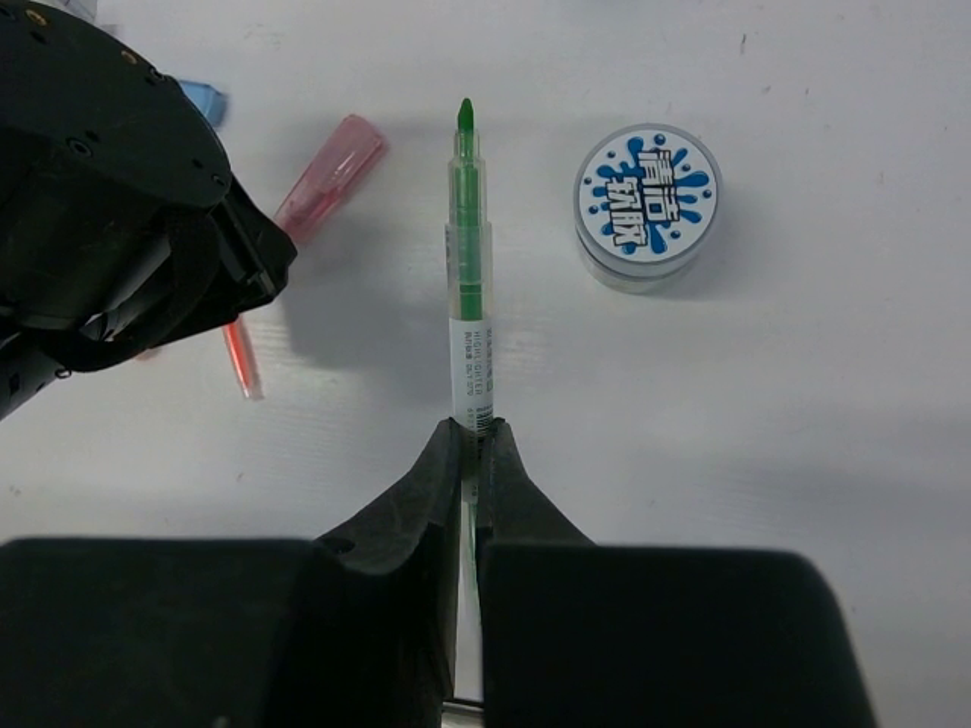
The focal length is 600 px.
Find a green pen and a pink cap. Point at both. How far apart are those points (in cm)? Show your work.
Green pen: pixel (471, 231), depth ≈ 12.5 cm
Pink cap: pixel (355, 147), depth ≈ 34.1 cm
Difference in the image plane ≈ 12.2 cm
Depth difference = 34.1 − 12.5 = 21.6 cm
Total distance = √(difference in the image plane² + depth difference²) = √(12.2² + 21.6²) = 24.8 cm
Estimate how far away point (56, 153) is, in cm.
11.6
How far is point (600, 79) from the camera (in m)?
0.33
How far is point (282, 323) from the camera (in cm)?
35.7
